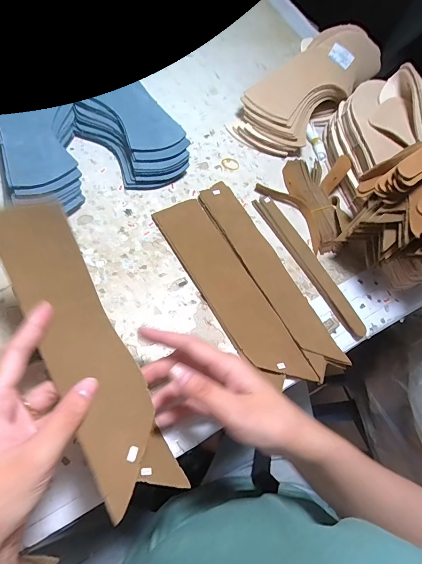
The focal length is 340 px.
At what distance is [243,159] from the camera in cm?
45.0

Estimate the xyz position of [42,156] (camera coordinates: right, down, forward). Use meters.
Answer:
(-0.176, -0.131, 0.353)

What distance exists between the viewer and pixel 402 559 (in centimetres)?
18.1

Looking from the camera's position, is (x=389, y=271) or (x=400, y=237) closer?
(x=400, y=237)

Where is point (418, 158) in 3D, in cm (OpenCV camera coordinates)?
(17.6, -10.4, 28.7)

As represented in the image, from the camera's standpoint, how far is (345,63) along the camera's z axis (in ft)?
1.513

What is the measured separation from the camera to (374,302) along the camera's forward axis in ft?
1.282

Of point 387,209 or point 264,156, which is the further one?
point 264,156

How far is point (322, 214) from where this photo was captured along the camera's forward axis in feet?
1.352

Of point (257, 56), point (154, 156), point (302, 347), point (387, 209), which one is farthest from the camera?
point (257, 56)

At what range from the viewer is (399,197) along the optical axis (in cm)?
29.8

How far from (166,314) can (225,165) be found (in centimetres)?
21.9

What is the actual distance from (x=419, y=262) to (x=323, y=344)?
13.0cm

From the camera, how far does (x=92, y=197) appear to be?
1.274ft

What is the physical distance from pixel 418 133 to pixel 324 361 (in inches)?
11.30

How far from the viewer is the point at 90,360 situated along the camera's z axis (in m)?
0.248

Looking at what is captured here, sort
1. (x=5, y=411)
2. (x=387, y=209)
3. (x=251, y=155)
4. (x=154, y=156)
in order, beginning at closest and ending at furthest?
(x=5, y=411) → (x=387, y=209) → (x=154, y=156) → (x=251, y=155)

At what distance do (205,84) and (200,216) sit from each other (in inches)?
9.32

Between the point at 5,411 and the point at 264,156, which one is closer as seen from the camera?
the point at 5,411

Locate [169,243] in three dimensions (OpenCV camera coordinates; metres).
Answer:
(-0.046, -0.043, 0.377)

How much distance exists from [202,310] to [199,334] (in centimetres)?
2.6

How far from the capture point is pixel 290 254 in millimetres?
397

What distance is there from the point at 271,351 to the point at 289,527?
14.6 centimetres
